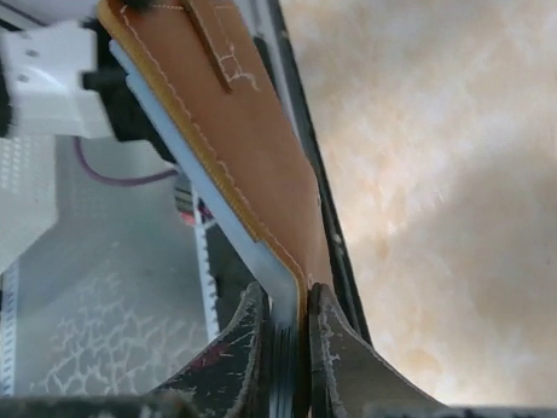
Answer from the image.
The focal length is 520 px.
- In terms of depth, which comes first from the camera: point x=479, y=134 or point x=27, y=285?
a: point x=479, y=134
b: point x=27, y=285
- a
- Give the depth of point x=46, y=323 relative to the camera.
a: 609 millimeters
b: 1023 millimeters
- a
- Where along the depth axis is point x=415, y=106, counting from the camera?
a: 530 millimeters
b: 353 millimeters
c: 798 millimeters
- b
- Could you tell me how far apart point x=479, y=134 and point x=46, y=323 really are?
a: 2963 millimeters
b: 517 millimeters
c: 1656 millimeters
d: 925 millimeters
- b
